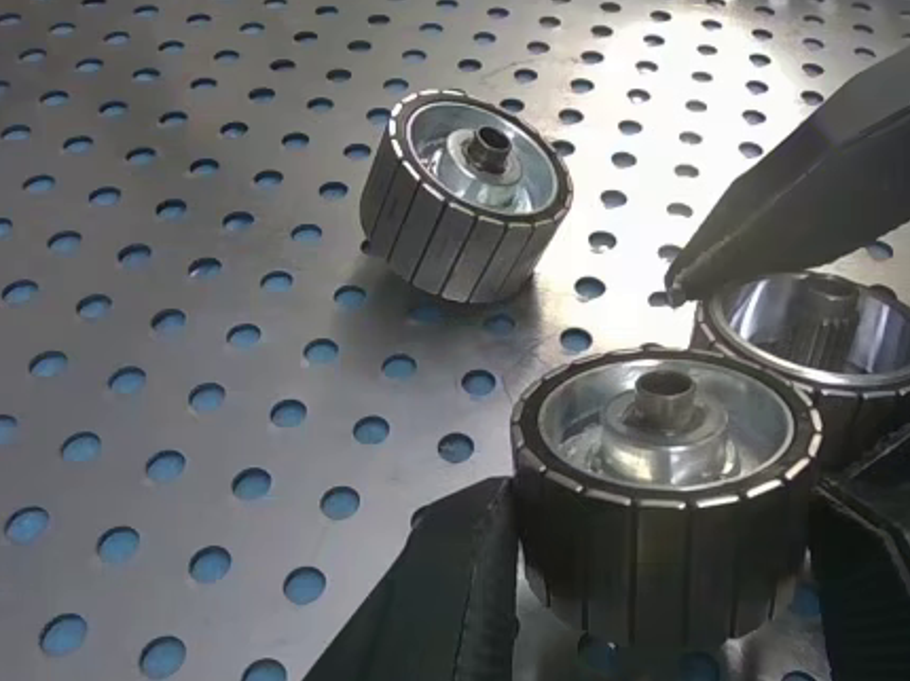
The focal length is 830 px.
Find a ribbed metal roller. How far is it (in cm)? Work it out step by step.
Location: (836, 337)
Edge pixels: (756, 282), (906, 422)
Size in the image = √((906 − 756)² + (422 − 282)²) = 205 px
True size ≈ 3.3 cm
Distance from the camera = focal length × true size ÷ size in the image = 830 × 3.3 ÷ 205 = 13.4 cm
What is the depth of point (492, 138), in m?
0.149
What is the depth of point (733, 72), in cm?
22.2
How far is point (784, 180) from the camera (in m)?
0.118
